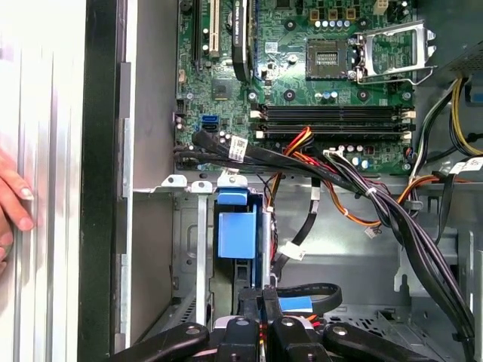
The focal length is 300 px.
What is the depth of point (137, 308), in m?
0.221
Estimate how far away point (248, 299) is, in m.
0.143
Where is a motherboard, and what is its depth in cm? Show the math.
Position in the image: (269, 68)
Edge pixels: (177, 87), (411, 87)
Span in pixels = 411 - 177 = 234 px
Real span ~ 24.0 cm
Depth = focal length * real span / span in pixels = 300 * 24.0 / 234 = 30.8 cm
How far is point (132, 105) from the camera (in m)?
0.168
